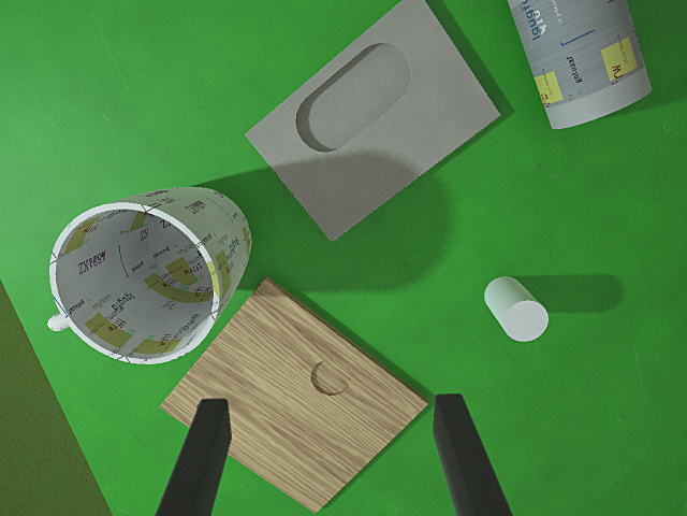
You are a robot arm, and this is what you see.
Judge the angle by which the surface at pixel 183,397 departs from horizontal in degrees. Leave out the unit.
0
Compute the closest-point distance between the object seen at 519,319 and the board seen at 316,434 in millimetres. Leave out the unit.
94
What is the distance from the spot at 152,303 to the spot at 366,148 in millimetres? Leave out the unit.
188
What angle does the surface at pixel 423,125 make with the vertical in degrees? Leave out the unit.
90
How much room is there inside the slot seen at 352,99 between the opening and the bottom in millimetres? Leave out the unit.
7
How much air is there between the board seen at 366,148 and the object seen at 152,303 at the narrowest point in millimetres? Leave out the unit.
40
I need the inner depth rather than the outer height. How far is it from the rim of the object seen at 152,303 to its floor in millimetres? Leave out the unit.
103
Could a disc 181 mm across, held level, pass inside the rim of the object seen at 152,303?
No.
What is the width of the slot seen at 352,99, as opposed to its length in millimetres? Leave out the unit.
41
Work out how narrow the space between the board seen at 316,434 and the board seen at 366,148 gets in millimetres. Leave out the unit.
56
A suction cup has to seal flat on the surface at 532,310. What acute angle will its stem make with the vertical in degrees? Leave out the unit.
0
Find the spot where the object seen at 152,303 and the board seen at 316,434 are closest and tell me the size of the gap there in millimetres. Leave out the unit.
17
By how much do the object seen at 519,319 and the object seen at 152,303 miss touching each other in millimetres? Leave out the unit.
182
